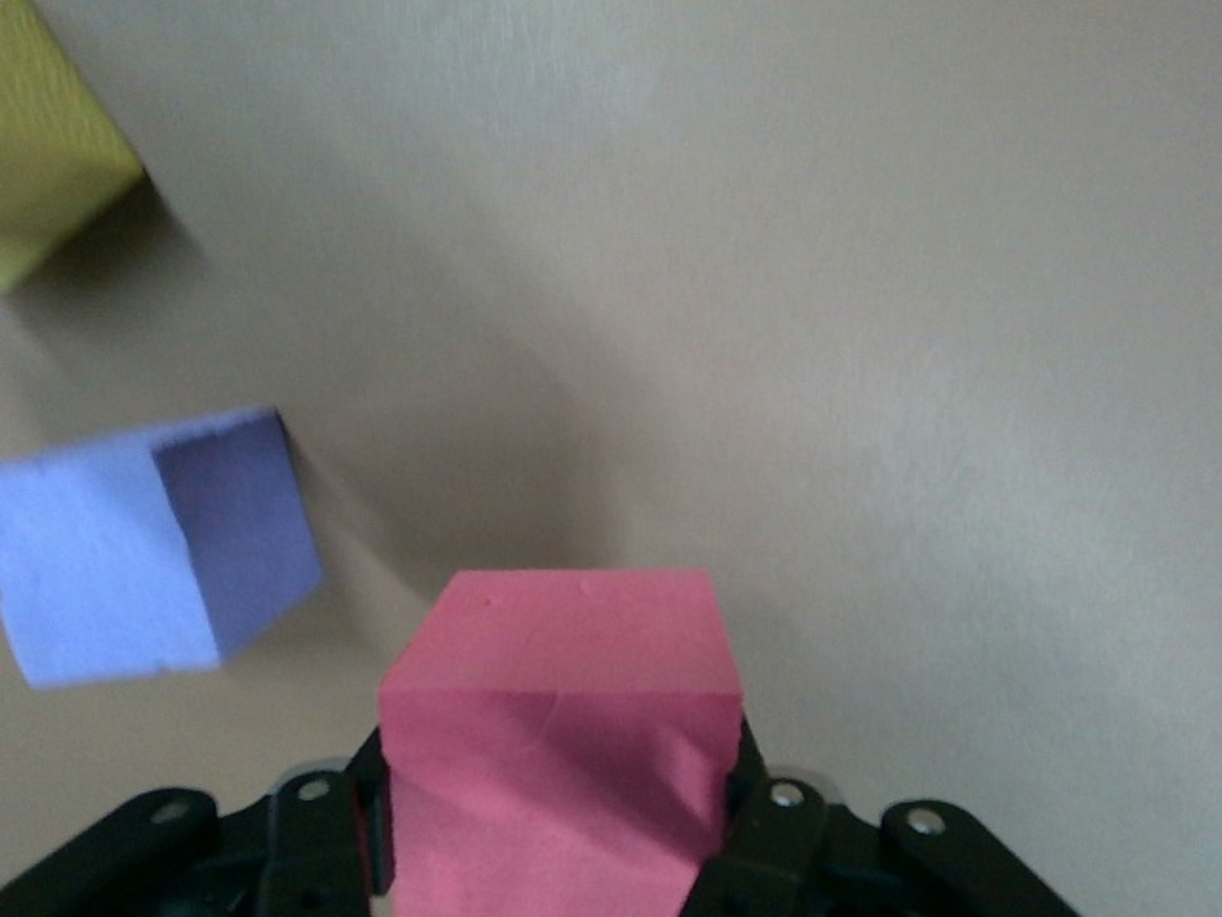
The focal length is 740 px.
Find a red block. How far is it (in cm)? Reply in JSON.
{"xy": [562, 705], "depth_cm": 11.6}
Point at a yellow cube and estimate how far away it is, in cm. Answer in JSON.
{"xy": [65, 161], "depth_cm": 19.6}
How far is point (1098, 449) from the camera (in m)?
0.219
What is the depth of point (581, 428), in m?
0.230
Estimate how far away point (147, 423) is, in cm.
24.0
